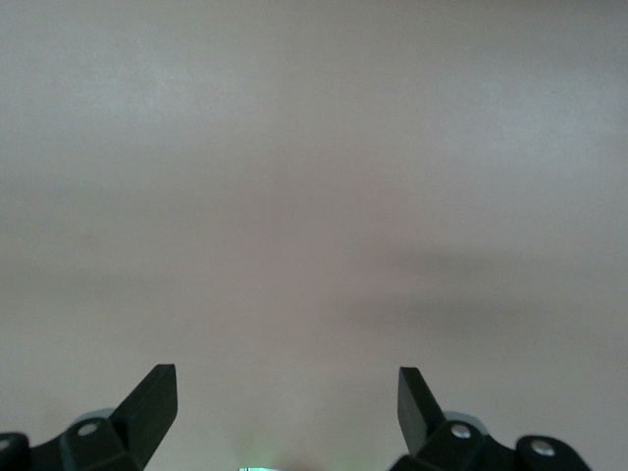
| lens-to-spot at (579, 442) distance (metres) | 0.669 |
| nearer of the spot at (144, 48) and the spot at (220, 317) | spot at (144, 48) |
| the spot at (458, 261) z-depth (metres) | 0.592 |
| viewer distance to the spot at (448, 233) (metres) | 0.582 |
